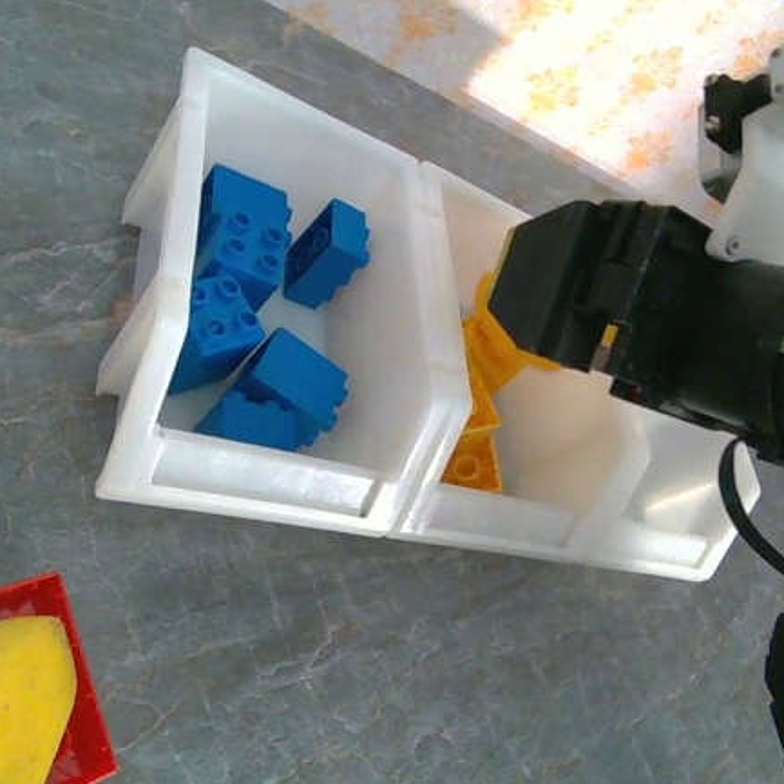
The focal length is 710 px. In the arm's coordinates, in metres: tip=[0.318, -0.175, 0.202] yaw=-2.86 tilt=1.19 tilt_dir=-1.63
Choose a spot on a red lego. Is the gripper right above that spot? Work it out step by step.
Red lego: pixel (86, 761)
Spot straight below the gripper: (35, 782)
Offset right in the image ≈ 0.007 m
Offset up in the image ≈ 0.004 m
Image right, in the arm's axes = (cos(yaw), sin(yaw)) = (cos(-2.86), sin(-2.86)) = (-0.961, -0.278)
Image up, in the arm's axes = (-sin(yaw), cos(yaw)) = (0.278, -0.961)
Move = offset right · image right + offset up · image up = 0.007 · (-0.961, -0.278) + 0.004 · (0.278, -0.961) = (-0.006, -0.006) m
New position = tip + move = (0.318, -0.175) + (-0.006, -0.006) = (0.312, -0.181) m
Length of the move = √((-0.006)² + (-0.006)²) = 0.008 m
Lined up (within 0.02 m)? 0.008 < 0.02, so yes
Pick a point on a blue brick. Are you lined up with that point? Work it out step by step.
Blue brick: pixel (292, 375)
Spot straight below the gripper: (35, 782)
Offset right in the image ≈ 0.052 m
Offset up in the image ≈ 0.154 m
Image right, in the arm's axes = (cos(yaw), sin(yaw)) = (cos(-2.86), sin(-2.86)) = (-0.961, -0.278)
Image up, in the arm's axes = (-sin(yaw), cos(yaw)) = (0.278, -0.961)
Move = offset right · image right + offset up · image up = 0.052 · (-0.961, -0.278) + 0.154 · (0.278, -0.961) = (-0.007, -0.162) m
New position = tip + move = (0.318, -0.175) + (-0.007, -0.162) = (0.311, -0.337) m
Length of the move = √((-0.007)² + (-0.162)²) = 0.162 m
Lined up (within 0.02 m)? 0.162 ≥ 0.02, so no
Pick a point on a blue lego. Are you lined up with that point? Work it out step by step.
Blue lego: pixel (328, 250)
Spot straight below the gripper: (35, 782)
Offset right in the image ≈ 0.057 m
Offset up in the image ≈ 0.222 m
Image right, in the arm's axes = (cos(yaw), sin(yaw)) = (cos(-2.86), sin(-2.86)) = (-0.961, -0.278)
Image up, in the arm's axes = (-sin(yaw), cos(yaw)) = (0.278, -0.961)
Move = offset right · image right + offset up · image up = 0.057 · (-0.961, -0.278) + 0.222 · (0.278, -0.961) = (0.007, -0.229) m
New position = tip + move = (0.318, -0.175) + (0.007, -0.229) = (0.325, -0.404) m
Length of the move = √(0.007² + (-0.229)²) = 0.229 m
Lined up (within 0.02 m)? 0.229 ≥ 0.02, so no
